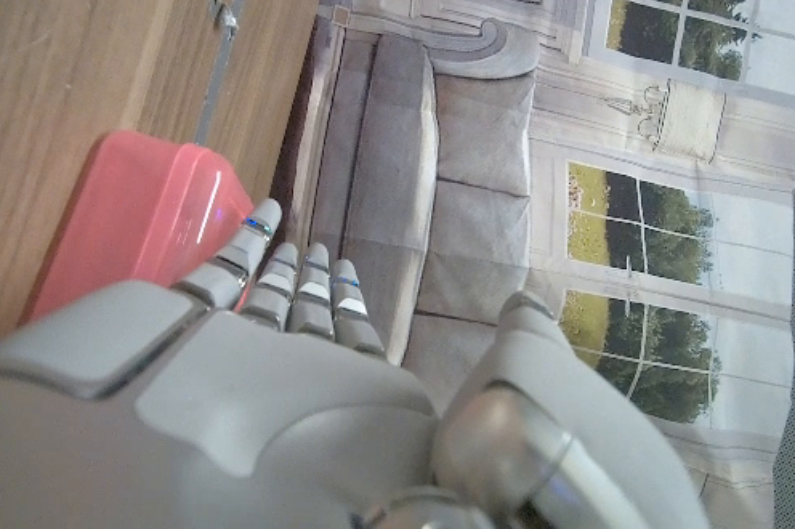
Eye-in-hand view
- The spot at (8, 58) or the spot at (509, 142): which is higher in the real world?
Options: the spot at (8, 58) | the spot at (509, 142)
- the spot at (509, 142)
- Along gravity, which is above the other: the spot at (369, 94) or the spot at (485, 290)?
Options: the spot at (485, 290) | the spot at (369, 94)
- the spot at (485, 290)
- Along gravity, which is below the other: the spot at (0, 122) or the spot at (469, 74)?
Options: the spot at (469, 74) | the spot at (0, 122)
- the spot at (0, 122)
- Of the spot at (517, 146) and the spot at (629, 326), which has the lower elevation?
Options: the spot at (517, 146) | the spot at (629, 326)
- the spot at (517, 146)
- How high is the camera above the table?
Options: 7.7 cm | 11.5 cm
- 11.5 cm
